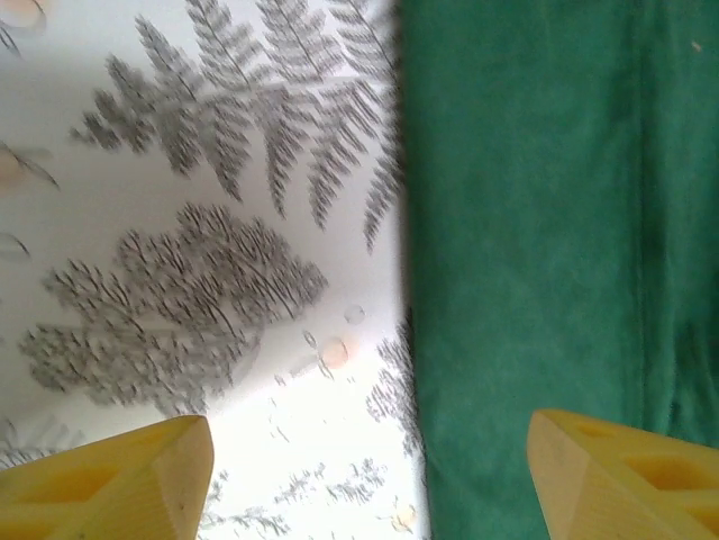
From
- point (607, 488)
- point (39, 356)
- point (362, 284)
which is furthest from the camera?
point (362, 284)

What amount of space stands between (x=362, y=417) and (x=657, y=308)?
0.150 metres

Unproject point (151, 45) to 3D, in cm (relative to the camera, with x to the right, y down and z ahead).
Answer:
(-5.2, -5.5, 10.5)

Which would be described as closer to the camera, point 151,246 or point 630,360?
point 151,246

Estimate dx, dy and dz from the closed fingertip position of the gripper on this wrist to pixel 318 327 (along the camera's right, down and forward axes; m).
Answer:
(-0.016, -0.017, 0.041)

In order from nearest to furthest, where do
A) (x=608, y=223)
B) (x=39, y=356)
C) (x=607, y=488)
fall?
1. (x=607, y=488)
2. (x=39, y=356)
3. (x=608, y=223)

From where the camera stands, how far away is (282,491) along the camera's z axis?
13.5 cm

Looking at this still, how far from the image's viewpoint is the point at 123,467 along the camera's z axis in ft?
0.228

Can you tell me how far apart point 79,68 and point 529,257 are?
149mm

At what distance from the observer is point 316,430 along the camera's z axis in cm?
13.8

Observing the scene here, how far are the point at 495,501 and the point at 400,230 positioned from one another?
11.6cm

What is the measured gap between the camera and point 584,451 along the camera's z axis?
0.071 metres

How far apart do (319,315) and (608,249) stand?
13.0 cm

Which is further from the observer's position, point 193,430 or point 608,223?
point 608,223

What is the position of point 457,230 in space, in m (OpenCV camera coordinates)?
(0.032, -0.014, 0.147)

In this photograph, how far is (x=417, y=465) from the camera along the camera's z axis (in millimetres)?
159

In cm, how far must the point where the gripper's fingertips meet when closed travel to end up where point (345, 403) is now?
5.0

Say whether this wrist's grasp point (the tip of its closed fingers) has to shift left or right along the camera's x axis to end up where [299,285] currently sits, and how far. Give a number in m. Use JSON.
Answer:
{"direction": "left", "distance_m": 0.021}

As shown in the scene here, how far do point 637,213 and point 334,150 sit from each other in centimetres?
14.6

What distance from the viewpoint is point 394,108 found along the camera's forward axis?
5.45 inches

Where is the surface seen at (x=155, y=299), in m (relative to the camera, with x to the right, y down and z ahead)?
(-0.053, 0.007, 0.112)

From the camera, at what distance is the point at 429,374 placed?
0.150 m

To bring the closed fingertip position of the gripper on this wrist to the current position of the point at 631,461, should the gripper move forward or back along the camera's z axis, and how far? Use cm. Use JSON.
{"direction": "back", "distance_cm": 2.4}

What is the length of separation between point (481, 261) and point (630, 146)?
0.094m

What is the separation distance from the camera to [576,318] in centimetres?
17.9

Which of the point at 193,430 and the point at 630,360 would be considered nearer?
the point at 193,430

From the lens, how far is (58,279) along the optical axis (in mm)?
102
